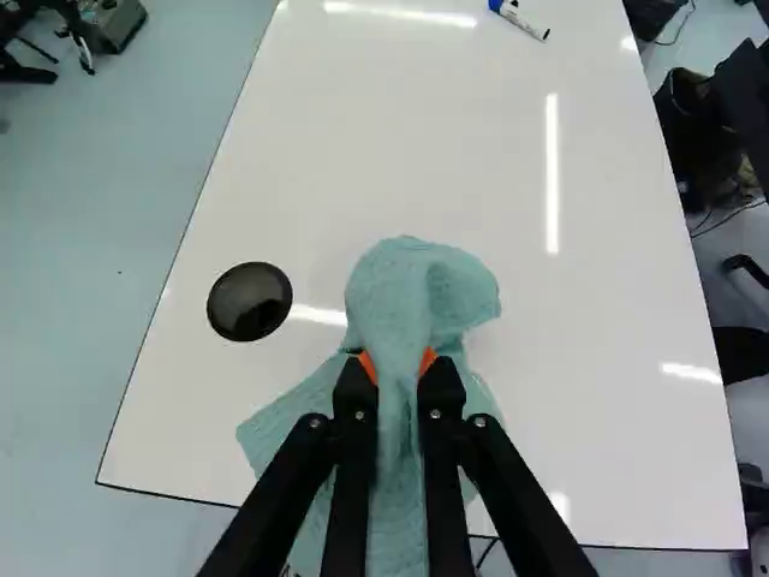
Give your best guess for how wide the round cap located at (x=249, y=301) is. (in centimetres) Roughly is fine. To grasp the round cap located at (x=249, y=301), the gripper must open about 9 centimetres.
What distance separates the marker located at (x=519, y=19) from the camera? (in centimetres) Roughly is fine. In this image, the depth of the marker located at (x=519, y=19) is roughly 45 centimetres.
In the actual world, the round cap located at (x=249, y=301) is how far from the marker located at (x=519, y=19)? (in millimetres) The round cap located at (x=249, y=301) and the marker located at (x=519, y=19) are 591 millimetres apart.
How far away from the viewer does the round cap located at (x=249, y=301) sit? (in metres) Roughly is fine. The distance between the lens and the round cap located at (x=249, y=301) is 0.30 metres.
